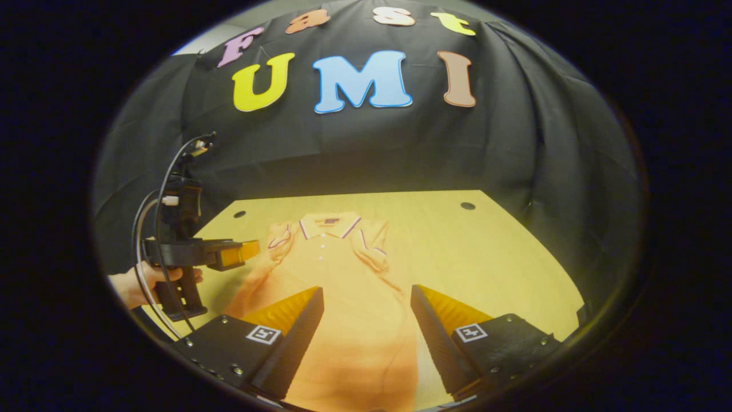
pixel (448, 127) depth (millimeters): 578
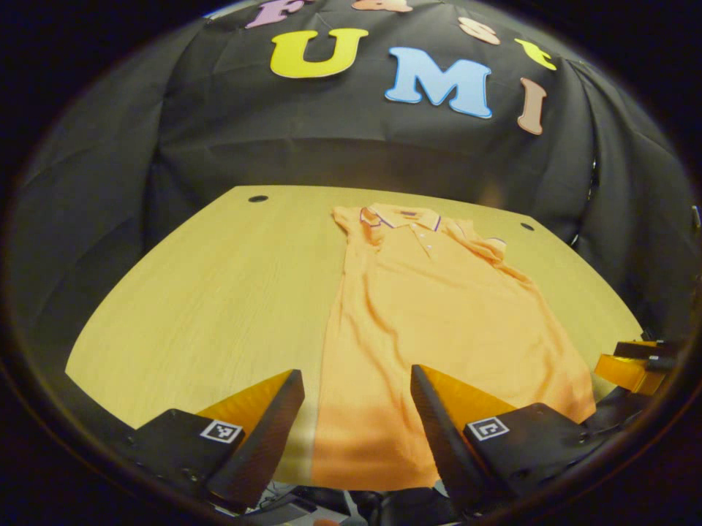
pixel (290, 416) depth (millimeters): 101
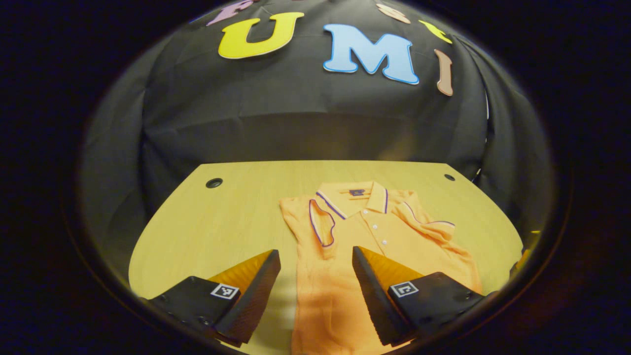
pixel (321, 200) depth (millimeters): 350
